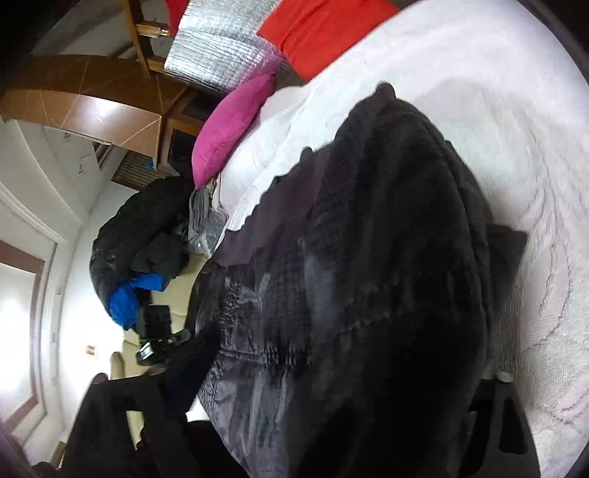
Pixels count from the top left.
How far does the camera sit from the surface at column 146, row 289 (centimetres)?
Depth: 75 cm.

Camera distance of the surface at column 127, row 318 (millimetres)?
Approximately 659 mm.

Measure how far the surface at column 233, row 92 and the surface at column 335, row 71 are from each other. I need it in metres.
Somewhere around 0.40 m.

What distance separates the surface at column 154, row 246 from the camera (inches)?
That's 28 in.

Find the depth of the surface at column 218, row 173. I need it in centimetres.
73 cm.

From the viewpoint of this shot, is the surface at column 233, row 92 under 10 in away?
no

